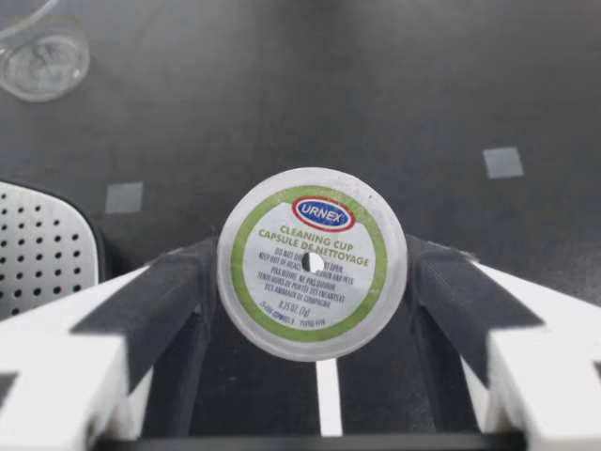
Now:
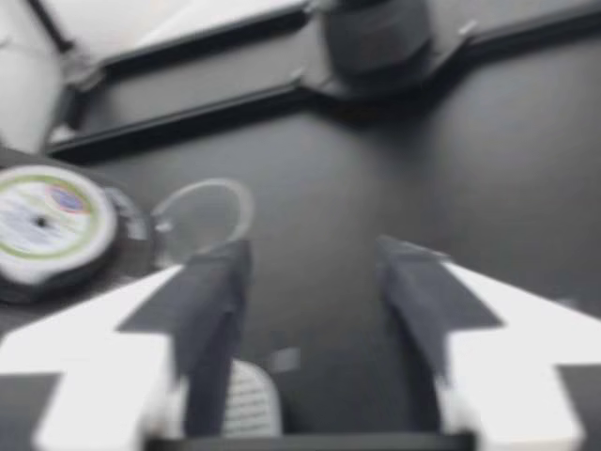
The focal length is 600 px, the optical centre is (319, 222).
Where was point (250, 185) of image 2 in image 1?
out of view
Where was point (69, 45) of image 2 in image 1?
out of view
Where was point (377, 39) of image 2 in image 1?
out of view
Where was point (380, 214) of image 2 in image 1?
[280, 16]
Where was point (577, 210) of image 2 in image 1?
[544, 37]
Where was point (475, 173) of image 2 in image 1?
out of view
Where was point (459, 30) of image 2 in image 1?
out of view
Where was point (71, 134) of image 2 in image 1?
out of view
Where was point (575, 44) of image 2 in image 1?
out of view
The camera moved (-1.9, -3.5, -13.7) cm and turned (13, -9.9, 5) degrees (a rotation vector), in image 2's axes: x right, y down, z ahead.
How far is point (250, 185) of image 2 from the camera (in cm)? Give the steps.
Match in image 1: out of view, so can't triangulate
Depth ≈ 60.4 cm
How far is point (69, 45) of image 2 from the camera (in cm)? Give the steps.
Match in image 1: out of view, so can't triangulate
Depth ≈ 80.6 cm
